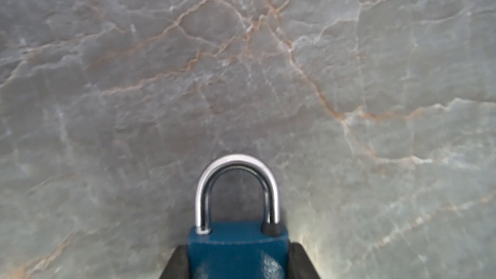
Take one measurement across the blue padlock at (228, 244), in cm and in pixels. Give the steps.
Physical size ≈ 3.5 cm
Edge pixels: (188, 244), (288, 244)
Size in pixels = 288 - 188 = 100 px
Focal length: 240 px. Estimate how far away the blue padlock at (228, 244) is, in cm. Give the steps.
Distance from the camera = focal length * physical size / size in pixels = 240 * 3.5 / 100 = 8.4 cm
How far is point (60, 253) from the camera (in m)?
0.10
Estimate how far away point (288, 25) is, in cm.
9.3
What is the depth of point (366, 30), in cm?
9.4
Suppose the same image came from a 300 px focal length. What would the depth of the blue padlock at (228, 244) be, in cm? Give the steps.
Distance from the camera = focal length * physical size / size in pixels = 300 * 3.5 / 100 = 10.5 cm
